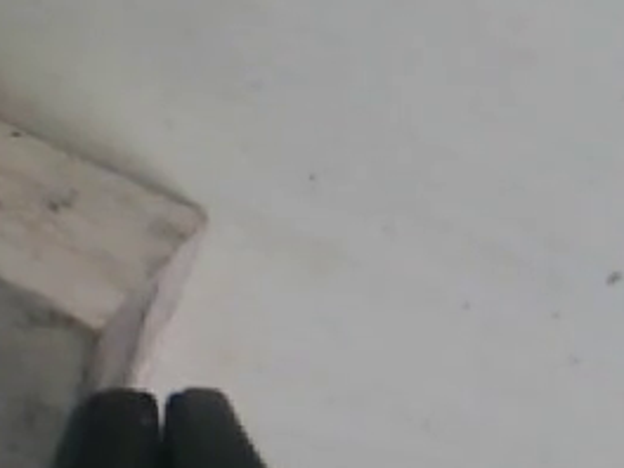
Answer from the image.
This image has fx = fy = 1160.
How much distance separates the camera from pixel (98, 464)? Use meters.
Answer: 0.098 m
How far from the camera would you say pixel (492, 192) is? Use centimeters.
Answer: 13.2 cm
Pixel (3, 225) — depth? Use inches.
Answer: 4.5 in
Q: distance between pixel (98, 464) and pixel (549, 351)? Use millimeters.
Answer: 59 mm
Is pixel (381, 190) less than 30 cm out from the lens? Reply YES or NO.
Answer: YES
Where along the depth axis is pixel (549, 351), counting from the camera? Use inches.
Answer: 5.4 in
